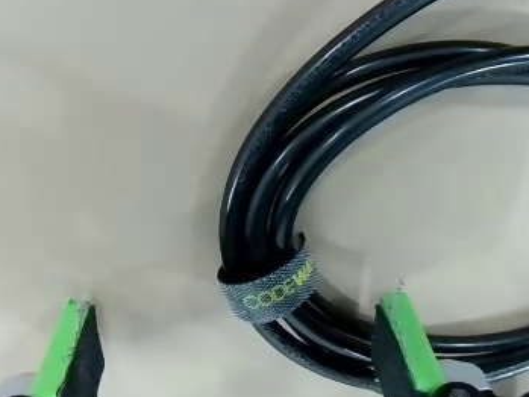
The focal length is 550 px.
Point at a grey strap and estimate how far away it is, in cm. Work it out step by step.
Location: (264, 293)
Opposite edges: (233, 309), (314, 266)
Size in the image = √((314 − 233)² + (309 − 266)²) = 92 px
Physical size ≈ 2.3 cm
Distance from the camera = focal length × physical size ÷ size in the image = 550 × 2.3 ÷ 92 = 13.8 cm
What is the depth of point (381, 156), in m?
0.139
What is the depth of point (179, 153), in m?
0.135
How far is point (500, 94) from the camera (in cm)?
13.5
